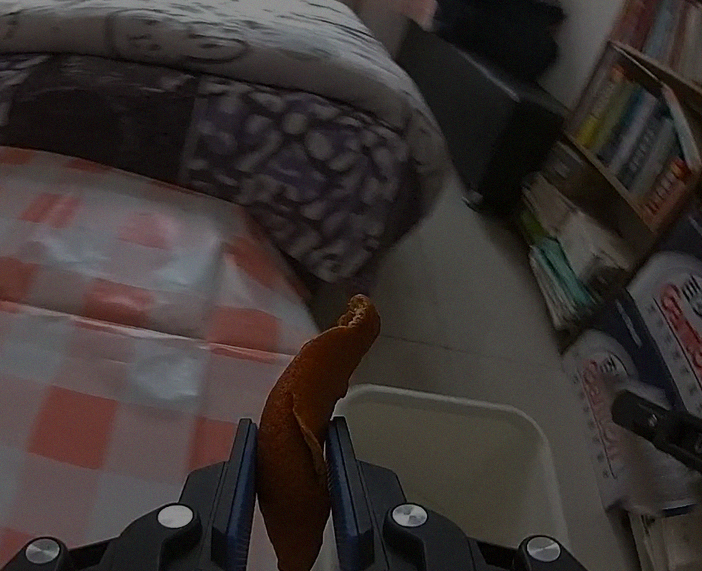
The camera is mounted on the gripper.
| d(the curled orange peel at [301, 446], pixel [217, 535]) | 4.4 cm. |
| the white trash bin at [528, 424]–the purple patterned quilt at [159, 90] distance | 57.4 cm. |
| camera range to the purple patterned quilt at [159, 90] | 48.0 cm. |
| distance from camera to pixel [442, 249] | 110.9 cm. |
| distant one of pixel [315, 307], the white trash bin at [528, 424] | Pixel [315, 307]. |
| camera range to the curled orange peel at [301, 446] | 10.7 cm. |
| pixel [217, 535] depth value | 6.4 cm. |
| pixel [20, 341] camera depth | 27.6 cm. |
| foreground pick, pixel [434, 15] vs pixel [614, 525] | Pixel [614, 525]. |
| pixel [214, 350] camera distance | 34.0 cm. |
